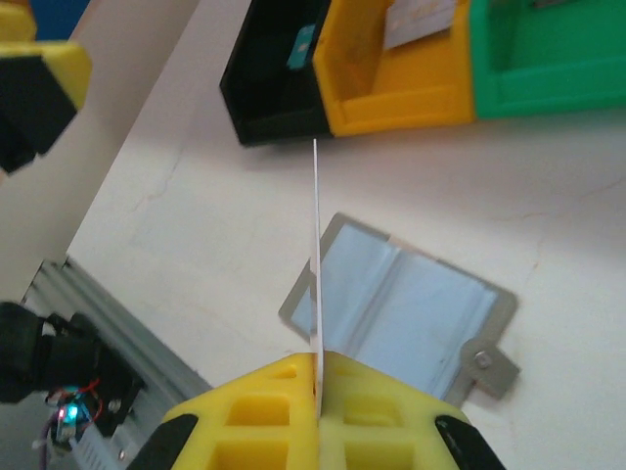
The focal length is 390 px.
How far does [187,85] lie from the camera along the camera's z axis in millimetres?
604

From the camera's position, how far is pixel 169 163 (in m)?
0.546

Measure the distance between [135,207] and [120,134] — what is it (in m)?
0.240

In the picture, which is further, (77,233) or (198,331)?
(77,233)

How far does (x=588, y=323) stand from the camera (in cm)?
21.3

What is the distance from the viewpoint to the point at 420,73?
340 mm

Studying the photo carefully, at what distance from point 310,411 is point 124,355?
0.454 meters

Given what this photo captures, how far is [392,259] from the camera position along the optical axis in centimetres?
29.3

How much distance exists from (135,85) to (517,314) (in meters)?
0.742

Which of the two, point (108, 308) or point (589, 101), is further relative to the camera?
point (108, 308)

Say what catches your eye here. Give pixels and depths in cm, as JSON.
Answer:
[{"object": "card holder", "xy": [411, 304], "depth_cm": 26.5}]

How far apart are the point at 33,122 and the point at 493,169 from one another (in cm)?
29.7

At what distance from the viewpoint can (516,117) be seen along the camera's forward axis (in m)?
0.279

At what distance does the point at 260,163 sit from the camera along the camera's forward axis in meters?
0.430

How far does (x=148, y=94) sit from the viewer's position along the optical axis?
737mm

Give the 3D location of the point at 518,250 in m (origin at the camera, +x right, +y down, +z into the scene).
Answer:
(0.134, 0.010, 0.247)

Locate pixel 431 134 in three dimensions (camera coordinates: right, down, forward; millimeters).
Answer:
(99, -83, 315)

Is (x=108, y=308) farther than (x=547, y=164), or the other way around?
(x=108, y=308)
